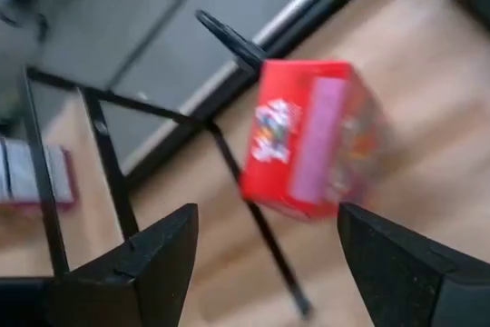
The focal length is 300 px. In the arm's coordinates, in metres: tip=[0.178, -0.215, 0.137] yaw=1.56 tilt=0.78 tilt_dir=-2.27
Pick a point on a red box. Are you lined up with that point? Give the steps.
Red box: at (315, 145)
Spot straight below the gripper: (308, 210)
Gap right in the image ≈ 0.004 m
Gap up in the image ≈ 0.029 m
Image right, in the arm's axes = (cos(yaw), sin(yaw)) = (cos(1.56), sin(1.56)) = (0.011, 1.000)
Image up, in the arm's axes = (-sin(yaw), cos(yaw)) = (-1.000, 0.011)
Move = gap right * image right + gap up * image up = 0.004 * (0.011, 1.000) + 0.029 * (-1.000, 0.011) = (-0.029, 0.004) m
Target = tip + move = (0.178, -0.215) + (-0.029, 0.004) = (0.149, -0.211) m
Length of the move = sqrt((-0.029)^2 + 0.004^2) = 0.029 m
Lined up (within 0.02 m)? 0.029 >= 0.02, so no
